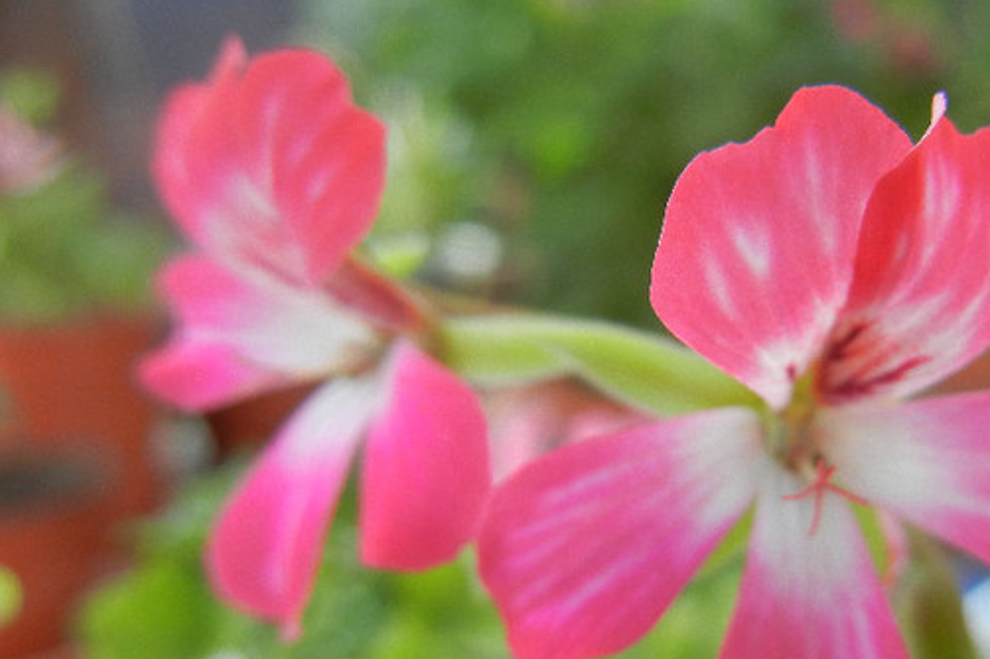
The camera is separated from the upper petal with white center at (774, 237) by 8.2 centimeters.
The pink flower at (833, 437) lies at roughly 9.3 centimeters from the camera.
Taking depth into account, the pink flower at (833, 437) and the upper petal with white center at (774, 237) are 1.7 centimeters apart.
